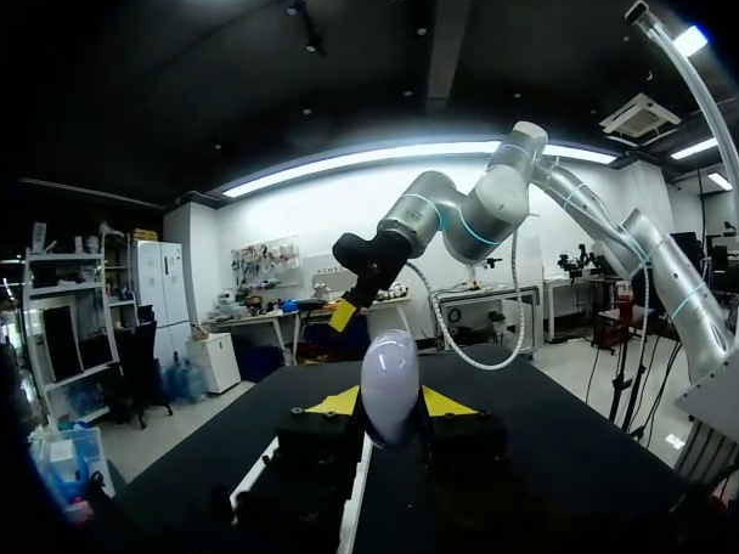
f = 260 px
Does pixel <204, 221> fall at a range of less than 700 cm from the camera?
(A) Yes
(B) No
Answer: A
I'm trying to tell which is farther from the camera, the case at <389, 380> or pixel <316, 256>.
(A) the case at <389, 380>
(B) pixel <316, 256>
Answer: B
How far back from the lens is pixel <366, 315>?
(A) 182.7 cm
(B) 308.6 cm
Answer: B
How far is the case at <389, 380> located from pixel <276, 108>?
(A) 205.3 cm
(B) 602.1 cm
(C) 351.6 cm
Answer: C
